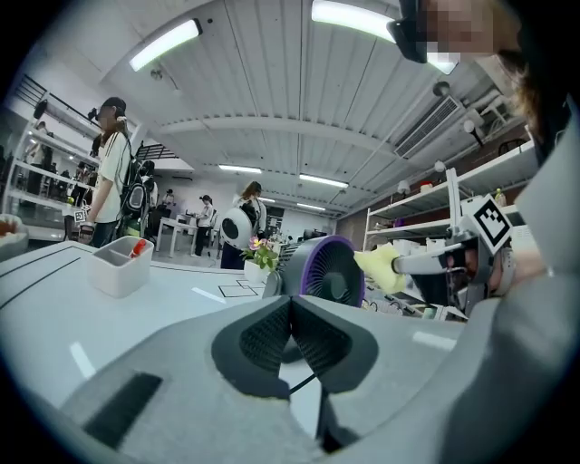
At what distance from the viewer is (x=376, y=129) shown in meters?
1.72

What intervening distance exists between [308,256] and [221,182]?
5.18 metres

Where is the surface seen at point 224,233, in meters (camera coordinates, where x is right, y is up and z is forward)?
(-0.550, -0.058, 1.072)

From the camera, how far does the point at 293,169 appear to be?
3684mm

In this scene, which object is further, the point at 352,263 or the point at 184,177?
the point at 184,177

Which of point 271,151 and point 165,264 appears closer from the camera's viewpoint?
point 165,264

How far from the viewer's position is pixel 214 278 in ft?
1.26

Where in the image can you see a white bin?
(117,262)

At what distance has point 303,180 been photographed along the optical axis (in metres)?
4.20

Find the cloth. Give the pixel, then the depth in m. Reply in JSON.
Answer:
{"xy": [381, 268], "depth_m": 0.175}

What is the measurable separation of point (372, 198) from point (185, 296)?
492.4cm

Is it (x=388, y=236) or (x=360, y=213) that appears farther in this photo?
(x=360, y=213)

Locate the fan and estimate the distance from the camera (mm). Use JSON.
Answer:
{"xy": [321, 272], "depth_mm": 191}

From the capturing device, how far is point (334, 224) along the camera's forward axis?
5.24 meters

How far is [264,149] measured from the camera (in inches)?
116.87

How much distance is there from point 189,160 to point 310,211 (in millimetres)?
4508

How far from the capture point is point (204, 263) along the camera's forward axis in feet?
9.12

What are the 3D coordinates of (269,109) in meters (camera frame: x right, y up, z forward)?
(-0.340, 1.912, 1.815)

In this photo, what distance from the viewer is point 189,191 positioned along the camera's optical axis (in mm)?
4199

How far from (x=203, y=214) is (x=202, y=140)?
188.7 centimetres

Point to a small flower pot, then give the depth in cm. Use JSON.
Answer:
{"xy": [258, 262], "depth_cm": 43.5}
